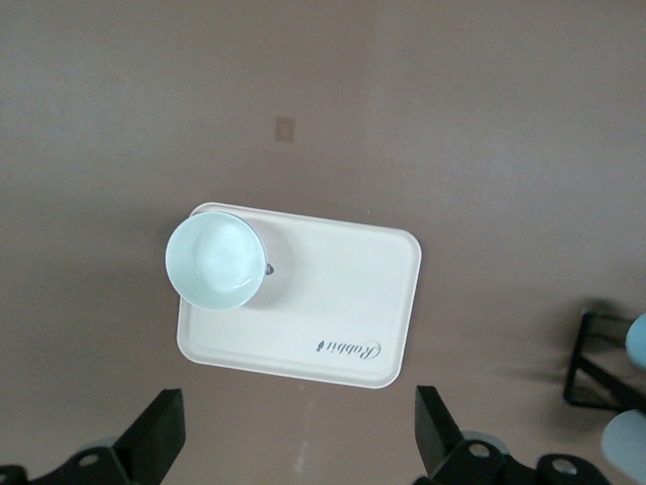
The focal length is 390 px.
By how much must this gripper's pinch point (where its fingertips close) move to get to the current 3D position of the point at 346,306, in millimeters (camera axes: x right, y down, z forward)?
(38, 18, 361)

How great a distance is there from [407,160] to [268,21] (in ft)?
0.788

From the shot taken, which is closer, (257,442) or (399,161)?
(399,161)

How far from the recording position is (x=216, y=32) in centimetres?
47.8

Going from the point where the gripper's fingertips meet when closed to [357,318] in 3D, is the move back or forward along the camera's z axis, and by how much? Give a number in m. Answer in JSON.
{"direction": "forward", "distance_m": 0.363}

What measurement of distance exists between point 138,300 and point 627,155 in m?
0.666

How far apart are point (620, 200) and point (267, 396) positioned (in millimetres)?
537

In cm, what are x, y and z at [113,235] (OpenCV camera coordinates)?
(-28.3, -1.5, 51.8)

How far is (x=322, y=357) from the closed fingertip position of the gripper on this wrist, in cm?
38.2

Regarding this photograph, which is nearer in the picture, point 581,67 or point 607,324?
point 581,67

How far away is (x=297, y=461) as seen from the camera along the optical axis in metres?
0.562

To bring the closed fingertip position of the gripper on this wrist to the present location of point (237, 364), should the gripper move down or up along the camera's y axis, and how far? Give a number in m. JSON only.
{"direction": "down", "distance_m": 0.100}

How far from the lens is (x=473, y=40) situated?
1.557ft

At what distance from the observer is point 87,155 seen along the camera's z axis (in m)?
0.503

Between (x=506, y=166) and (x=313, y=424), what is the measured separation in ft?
1.434

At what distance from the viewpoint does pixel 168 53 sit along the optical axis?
48.2 centimetres

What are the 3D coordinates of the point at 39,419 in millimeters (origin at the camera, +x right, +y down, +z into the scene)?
(-412, 249, 559)

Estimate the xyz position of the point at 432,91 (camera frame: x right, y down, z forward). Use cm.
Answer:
(13.2, -19.3, 48.4)

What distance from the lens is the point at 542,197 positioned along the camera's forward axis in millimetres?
502

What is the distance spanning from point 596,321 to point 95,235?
26.78 inches

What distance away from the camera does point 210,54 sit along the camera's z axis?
48.2 centimetres

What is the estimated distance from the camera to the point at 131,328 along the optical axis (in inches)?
21.13

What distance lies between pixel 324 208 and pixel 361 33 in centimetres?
21.8

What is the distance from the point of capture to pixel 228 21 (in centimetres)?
47.6

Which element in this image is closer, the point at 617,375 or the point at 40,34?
the point at 40,34
